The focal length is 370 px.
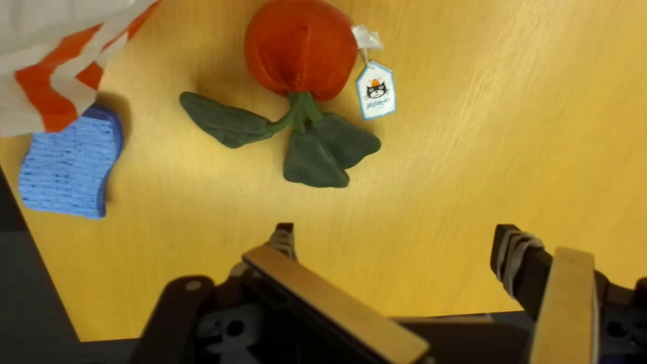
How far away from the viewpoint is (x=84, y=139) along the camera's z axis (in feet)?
0.988

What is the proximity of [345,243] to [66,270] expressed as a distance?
0.306 metres

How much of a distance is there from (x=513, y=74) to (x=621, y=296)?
28.8 centimetres

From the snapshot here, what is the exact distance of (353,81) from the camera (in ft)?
1.069

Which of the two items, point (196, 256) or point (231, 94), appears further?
point (196, 256)

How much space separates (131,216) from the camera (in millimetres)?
374

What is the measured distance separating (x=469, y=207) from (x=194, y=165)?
1.012 feet

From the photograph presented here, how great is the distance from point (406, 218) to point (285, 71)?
246 millimetres

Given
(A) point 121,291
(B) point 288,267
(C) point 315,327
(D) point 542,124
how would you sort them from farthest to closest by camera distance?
(A) point 121,291 > (D) point 542,124 > (B) point 288,267 > (C) point 315,327

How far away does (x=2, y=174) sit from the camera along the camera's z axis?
0.339m

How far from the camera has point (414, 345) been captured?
0.239ft

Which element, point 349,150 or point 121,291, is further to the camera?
point 121,291

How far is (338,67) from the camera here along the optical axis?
0.860 feet

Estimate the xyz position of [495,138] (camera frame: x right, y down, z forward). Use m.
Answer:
(0.177, -0.048, 0.387)

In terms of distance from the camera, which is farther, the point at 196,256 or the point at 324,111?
the point at 196,256

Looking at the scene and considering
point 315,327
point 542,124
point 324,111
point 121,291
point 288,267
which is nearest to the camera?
point 315,327

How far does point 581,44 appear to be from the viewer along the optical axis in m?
0.342

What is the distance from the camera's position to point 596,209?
47.5 centimetres

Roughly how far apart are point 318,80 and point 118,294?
1.170ft

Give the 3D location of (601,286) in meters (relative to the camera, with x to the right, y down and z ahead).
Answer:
(0.082, 0.030, 0.110)

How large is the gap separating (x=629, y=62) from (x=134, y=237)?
1.727ft

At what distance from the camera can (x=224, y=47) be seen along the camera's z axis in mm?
297

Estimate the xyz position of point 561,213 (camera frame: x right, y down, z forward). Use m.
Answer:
(0.298, 0.036, 0.468)
